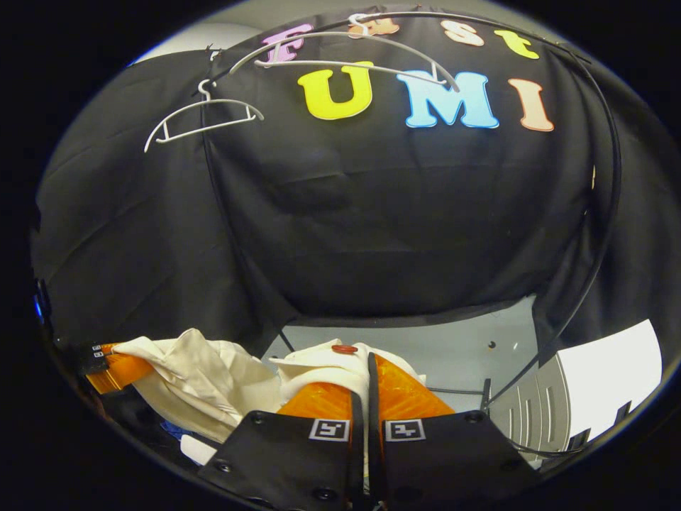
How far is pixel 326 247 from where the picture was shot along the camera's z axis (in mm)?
1072

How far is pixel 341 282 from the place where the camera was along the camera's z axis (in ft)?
3.870

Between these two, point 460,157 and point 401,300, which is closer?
point 460,157

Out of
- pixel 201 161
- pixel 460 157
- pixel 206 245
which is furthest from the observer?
pixel 206 245

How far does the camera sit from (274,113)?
2.536 feet

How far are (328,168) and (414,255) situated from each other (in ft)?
1.889

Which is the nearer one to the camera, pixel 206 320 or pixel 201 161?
pixel 201 161

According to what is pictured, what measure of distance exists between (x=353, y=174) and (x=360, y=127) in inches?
8.69

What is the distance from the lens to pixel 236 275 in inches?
48.02

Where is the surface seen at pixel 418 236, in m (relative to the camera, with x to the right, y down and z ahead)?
(0.337, -0.094, 0.935)

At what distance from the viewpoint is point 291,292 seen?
1308 mm

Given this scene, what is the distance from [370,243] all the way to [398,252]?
0.136 m

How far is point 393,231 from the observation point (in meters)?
0.948

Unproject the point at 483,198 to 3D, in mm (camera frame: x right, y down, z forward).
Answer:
(571, -271, 760)

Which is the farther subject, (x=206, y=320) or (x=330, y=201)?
(x=206, y=320)

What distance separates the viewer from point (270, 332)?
1.414 m

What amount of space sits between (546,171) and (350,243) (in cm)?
98.2

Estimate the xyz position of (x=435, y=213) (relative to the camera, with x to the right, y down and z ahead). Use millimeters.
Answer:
(387, -196, 856)

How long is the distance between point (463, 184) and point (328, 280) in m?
0.842

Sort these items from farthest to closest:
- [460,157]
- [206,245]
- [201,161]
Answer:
1. [206,245]
2. [201,161]
3. [460,157]

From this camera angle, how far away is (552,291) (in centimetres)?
84.2

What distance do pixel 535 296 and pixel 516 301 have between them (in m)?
0.161

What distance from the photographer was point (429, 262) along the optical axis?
3.291 ft
